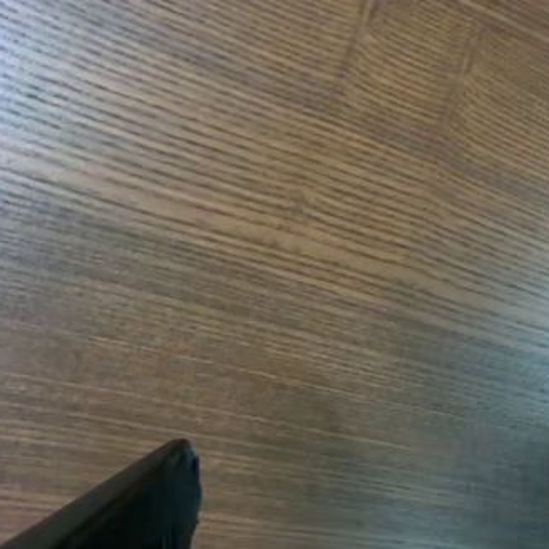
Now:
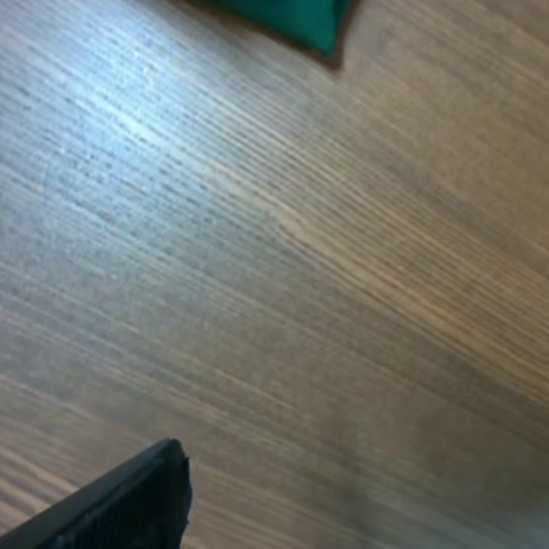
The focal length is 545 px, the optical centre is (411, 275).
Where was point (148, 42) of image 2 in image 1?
out of view
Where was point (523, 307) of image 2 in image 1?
[143, 107]
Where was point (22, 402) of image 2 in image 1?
out of view
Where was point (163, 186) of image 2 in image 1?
out of view
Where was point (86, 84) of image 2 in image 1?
out of view
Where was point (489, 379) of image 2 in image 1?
[117, 227]
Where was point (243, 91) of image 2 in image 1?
out of view
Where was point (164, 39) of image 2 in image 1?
out of view
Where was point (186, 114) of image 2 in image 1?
out of view
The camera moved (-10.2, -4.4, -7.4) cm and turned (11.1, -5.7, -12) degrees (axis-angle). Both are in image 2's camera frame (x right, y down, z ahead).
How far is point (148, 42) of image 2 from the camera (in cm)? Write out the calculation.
Match in image 1: out of view, so can't triangulate
Depth by eye ≈ 21.1 cm
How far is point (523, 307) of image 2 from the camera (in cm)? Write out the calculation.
Match in image 1: (143, 107)
Lens distortion: small
With the camera's turn undone = (143, 107) rotated by (-11.1, 5.7, 12) degrees = (244, 179)
Parallax in x = 244 − 523 = -279 px
Pixels from centre = 244 − 411 = -167 px
Depth = (focal length × move right − pixels from centre × move ahead) / parallax = (545 × (-10.2) − (-167) × (-7.4)) / (-279) = (-5559 − 1235.8) / (-279) = -6794.8 / (-279) = 24.4 cm
